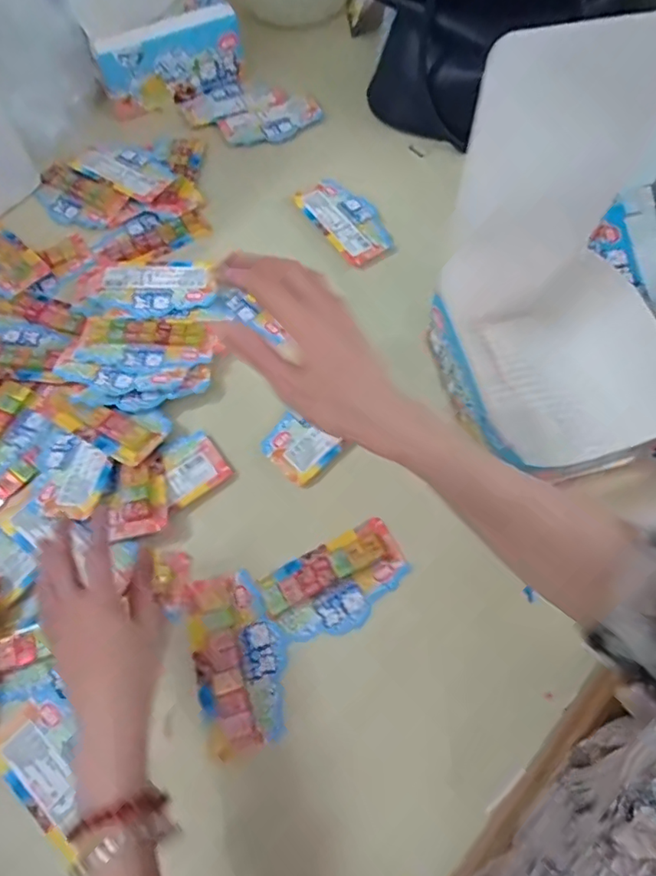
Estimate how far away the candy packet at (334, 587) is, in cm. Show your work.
Endpoints: (268, 615), (399, 546)
Real size: about 13.7 cm
Apparent size = sqrt((399 - 268)^2 + (615 - 546)^2) = 148 px
Focal length: about 520 px
Depth = focal length * real size / apparent size = 520 * 13.7 / 148 = 48.1 cm
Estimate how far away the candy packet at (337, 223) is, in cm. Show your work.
Endpoints: (317, 184), (383, 258)
Real size: about 12.7 cm
Apparent size = sqrt((383 - 317)^2 + (258 - 184)^2) = 99 px
Depth = focal length * real size / apparent size = 520 * 12.7 / 99 = 66.7 cm
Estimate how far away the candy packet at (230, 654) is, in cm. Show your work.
Endpoints: (222, 575), (252, 747)
Real size: about 15.3 cm
Apparent size = sqrt((252 - 222)^2 + (747 - 575)^2) = 175 px
Depth = focal length * real size / apparent size = 520 * 15.3 / 175 = 45.5 cm
